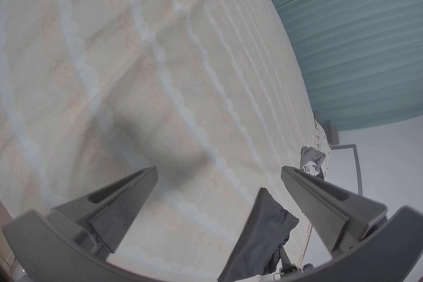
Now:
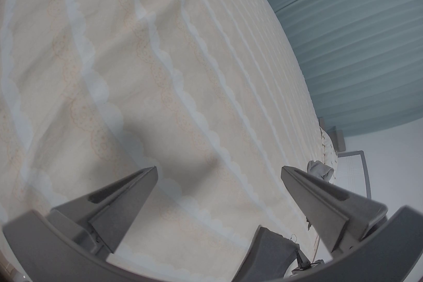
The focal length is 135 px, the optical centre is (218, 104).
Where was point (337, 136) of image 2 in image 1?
[330, 130]
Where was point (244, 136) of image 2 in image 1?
[250, 108]
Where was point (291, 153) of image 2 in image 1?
[286, 133]
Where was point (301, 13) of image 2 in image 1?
[301, 10]
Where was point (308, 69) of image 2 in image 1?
[306, 64]
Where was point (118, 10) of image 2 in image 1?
[163, 1]
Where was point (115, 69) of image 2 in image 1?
[165, 44]
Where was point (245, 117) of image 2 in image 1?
[250, 93]
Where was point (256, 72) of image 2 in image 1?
[258, 60]
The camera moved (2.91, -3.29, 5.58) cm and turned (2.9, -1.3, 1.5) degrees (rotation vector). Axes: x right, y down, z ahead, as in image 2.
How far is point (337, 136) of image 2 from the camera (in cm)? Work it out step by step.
Match in image 1: (330, 130)
Lens distortion: too large to triangulate
Estimated depth ~ 130.9 cm
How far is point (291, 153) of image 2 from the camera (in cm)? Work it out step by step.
Match in image 1: (286, 133)
Lens distortion: too large to triangulate
Estimated depth ~ 36.3 cm
